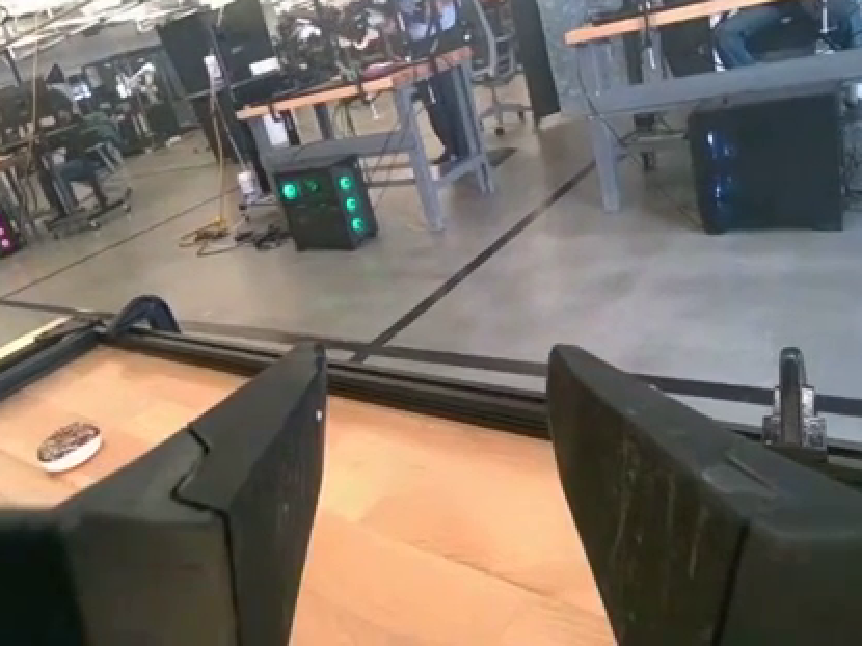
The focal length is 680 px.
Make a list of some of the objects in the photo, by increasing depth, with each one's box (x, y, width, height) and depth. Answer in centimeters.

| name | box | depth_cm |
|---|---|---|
| brown and white donut | [37, 422, 65, 52] | 54.3 |
| black computer tower | [688, 85, 157, 150] | 253.4 |
| black computer tower | [274, 156, 104, 95] | 378.8 |
| office chair | [89, 141, 42, 56] | 517.9 |

